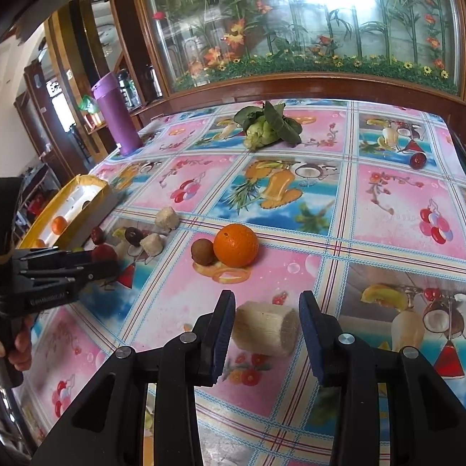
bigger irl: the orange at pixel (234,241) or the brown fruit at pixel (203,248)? the orange
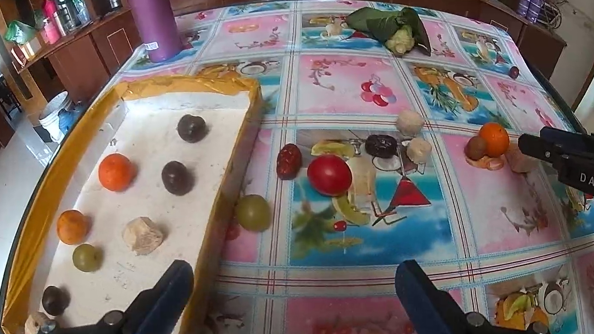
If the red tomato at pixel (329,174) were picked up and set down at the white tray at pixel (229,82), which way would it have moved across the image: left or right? left
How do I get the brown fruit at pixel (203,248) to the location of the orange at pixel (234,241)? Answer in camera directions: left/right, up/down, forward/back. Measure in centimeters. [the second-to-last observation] 2.7 centimetres right, 0.5 centimetres up, 1.2 centimetres back
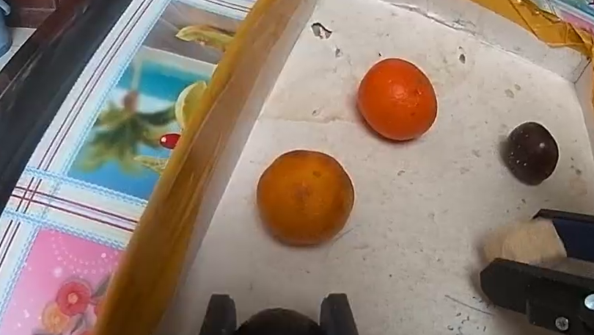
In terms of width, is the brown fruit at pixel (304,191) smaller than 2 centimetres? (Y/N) N
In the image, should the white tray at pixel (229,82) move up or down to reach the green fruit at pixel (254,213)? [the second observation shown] down
